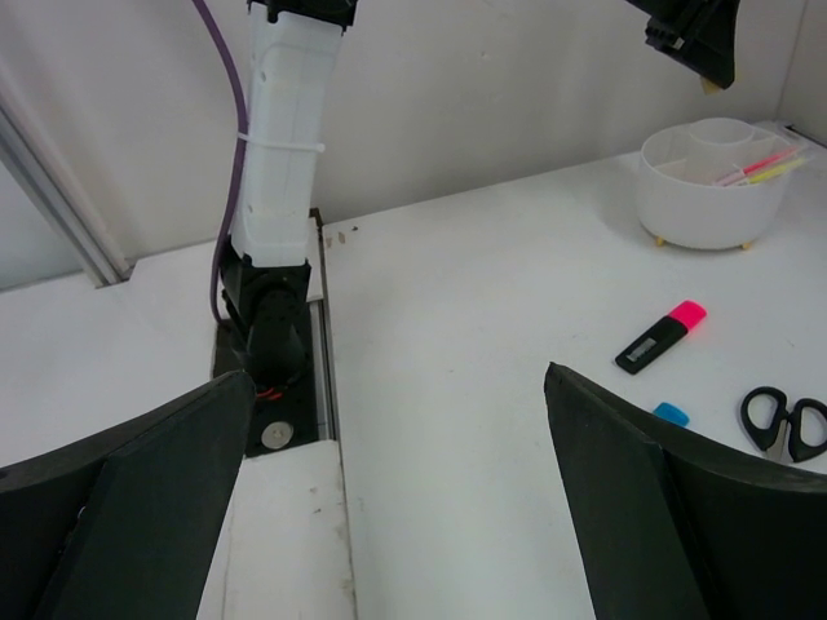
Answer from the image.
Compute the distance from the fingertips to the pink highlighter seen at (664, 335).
0.405 m
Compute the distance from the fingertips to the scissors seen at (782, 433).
0.390 m
